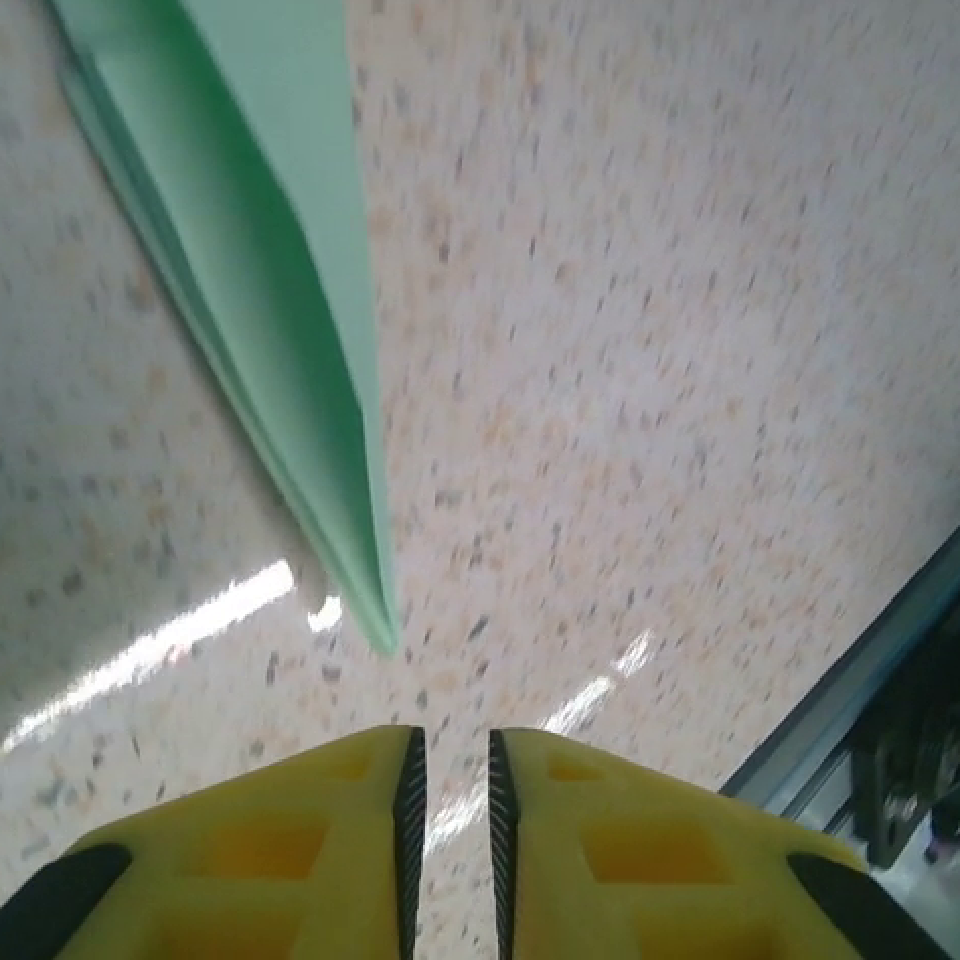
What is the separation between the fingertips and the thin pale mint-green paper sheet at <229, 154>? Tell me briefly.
Approximately 8.8 cm.
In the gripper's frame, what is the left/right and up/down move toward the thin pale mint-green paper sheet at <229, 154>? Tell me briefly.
Shift 3.3 cm to the left and 6.2 cm up.
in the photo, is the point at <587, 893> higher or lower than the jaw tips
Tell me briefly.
In the photo, the point at <587, 893> appears lower than the jaw tips.
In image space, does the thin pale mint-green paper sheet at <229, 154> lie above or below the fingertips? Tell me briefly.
The thin pale mint-green paper sheet at <229, 154> appears above the fingertips in the frame.
